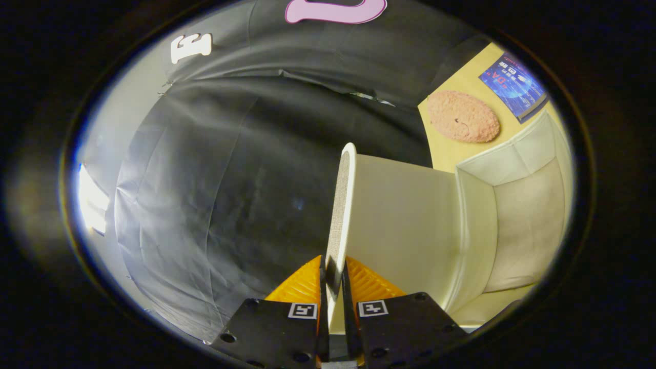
If you measured straight from pixel 294,122 to pixel 293,91 with a ruler, what would you get? Reply in plain English.
They're about 159 millimetres apart.
Which is farther out, pixel 213,259 or pixel 349,308? Reply in plain English.
Pixel 213,259 is more distant.
What is the depth value of pixel 293,91? Reply in plain English.
490 millimetres or so.
Please report the distance between the lens and pixel 346,290. Reply in plain English.
That's 86 millimetres.
How far does pixel 294,122 lie from the point of view of this shot? Reply in plain English.
It's roughly 483 millimetres from the lens.
How far does the camera sit from pixel 460,221? Reply in plain English.
I'd estimate 170 millimetres.
depth of pixel 319,118
Reply in plain English.
Close to 499 millimetres.
